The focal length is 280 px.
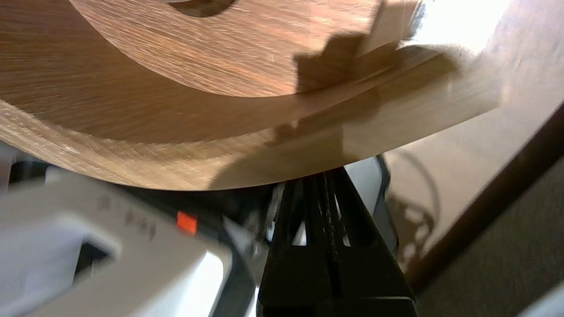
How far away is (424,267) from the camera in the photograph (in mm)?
681

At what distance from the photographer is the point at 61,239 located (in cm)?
22.0

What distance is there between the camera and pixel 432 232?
650 mm

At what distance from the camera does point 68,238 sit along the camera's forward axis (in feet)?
0.735

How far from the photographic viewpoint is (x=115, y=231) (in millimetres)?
229

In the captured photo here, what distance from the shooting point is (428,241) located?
66.0 cm

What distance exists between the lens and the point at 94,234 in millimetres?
225

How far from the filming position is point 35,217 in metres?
0.207
